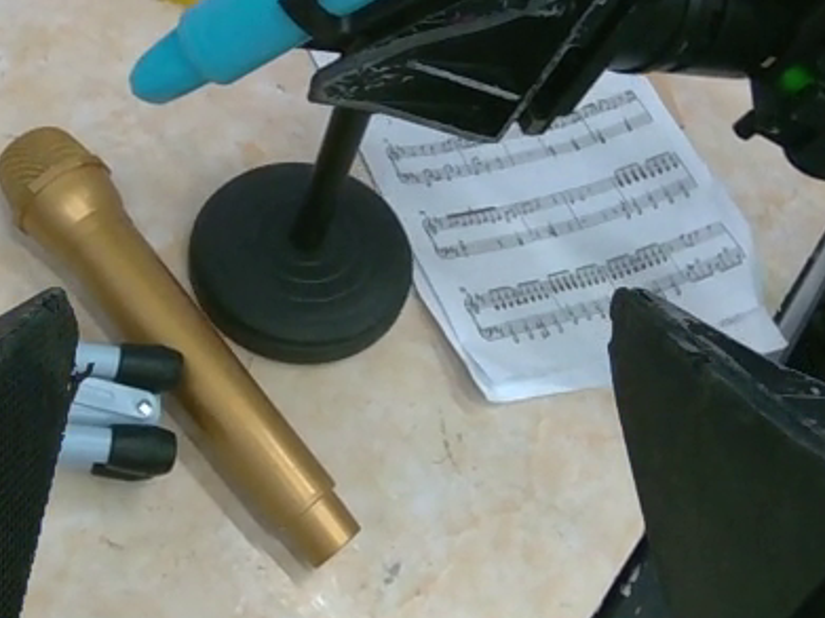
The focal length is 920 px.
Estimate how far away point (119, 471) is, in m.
0.350
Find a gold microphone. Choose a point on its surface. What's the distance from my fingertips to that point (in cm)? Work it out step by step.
Where the fingertips would meet: pixel (343, 313), depth ≈ 14.9 cm
Gold microphone: pixel (70, 216), depth ≈ 40.5 cm
Forward = object depth − fingertip depth = 40.5 − 14.9 = 25.6 cm
Right of the fingertips ≈ -12.1 cm
Down from the fingertips ≈ -1.0 cm
Total distance = √(forward² + right² + down²) = √(25.6² + (-12.1)² + (-1.0)²) = 28.3 cm
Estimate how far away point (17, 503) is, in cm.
12.1
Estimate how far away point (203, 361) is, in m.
0.387
